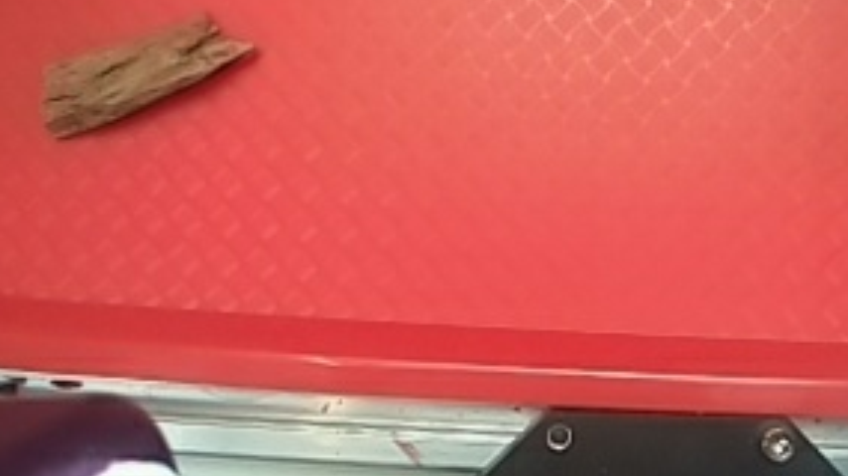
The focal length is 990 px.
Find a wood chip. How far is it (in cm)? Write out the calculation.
Pixel: (96, 87)
Endpoints: (42, 106), (237, 41)
Apparent span = sqrt((237 - 42)^2 + (106 - 41)^2) = 206 px
True span: about 6.5 cm
Depth = focal length * true span / apparent span = 990 * 6.5 / 206 = 31.2 cm
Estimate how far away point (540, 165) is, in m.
0.292
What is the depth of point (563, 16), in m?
0.295
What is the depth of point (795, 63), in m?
0.291
